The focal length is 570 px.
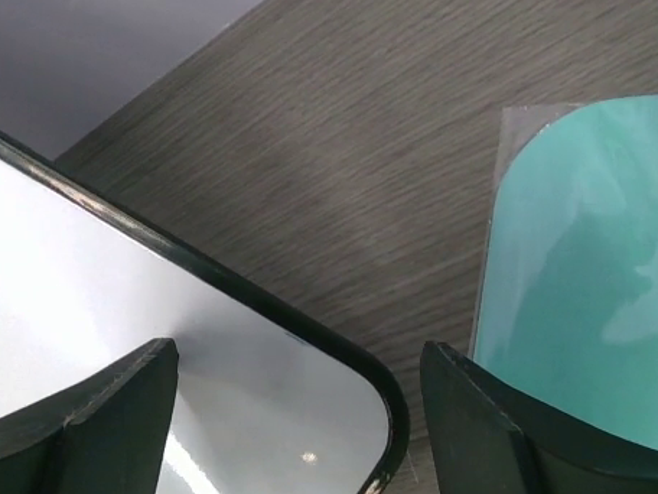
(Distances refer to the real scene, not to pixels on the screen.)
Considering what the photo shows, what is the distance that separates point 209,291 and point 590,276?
107 mm

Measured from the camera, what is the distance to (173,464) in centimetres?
14.8

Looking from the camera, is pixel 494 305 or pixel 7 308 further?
pixel 494 305

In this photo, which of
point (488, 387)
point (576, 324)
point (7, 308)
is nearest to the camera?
point (488, 387)

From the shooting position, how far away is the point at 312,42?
231mm

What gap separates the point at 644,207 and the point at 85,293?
0.152 m

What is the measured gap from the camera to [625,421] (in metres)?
0.150

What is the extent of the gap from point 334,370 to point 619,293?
0.082 metres

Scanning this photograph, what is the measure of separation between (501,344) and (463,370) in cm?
5.7

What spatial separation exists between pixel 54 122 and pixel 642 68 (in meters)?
0.255

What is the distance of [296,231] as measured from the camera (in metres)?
0.217

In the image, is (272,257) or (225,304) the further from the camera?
(272,257)

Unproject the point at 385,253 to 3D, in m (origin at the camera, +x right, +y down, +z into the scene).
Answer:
(0.020, 0.002, 0.196)

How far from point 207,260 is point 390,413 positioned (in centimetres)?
6.2

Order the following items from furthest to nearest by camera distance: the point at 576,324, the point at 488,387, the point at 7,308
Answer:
the point at 576,324, the point at 7,308, the point at 488,387

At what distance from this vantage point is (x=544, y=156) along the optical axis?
17.6cm

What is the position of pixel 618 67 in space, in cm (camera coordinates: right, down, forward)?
(8.5, -5.3, 17.2)

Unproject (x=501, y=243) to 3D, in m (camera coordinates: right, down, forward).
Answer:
(0.053, -0.001, 0.177)

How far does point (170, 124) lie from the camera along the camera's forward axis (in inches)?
10.38

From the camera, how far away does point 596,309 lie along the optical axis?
0.160 meters

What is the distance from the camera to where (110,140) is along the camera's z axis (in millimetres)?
284

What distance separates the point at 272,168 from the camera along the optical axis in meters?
0.229
